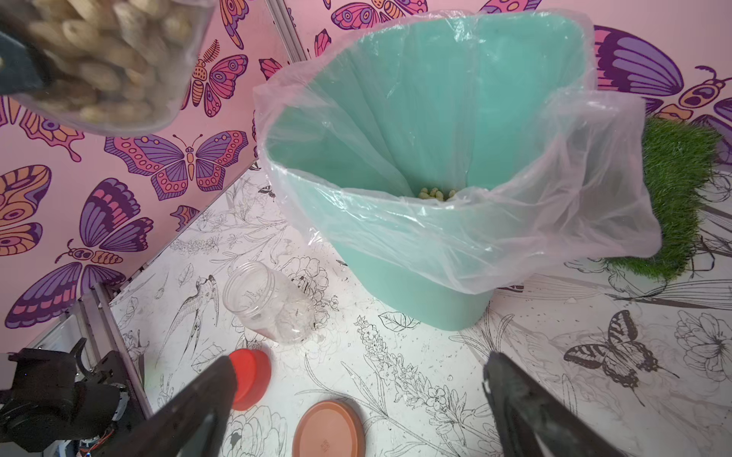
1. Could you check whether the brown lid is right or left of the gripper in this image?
left
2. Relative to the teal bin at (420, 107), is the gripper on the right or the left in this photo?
left
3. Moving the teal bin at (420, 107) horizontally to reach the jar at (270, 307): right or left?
left
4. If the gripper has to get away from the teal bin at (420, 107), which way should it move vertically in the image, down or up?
down
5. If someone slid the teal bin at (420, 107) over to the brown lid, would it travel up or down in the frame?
down
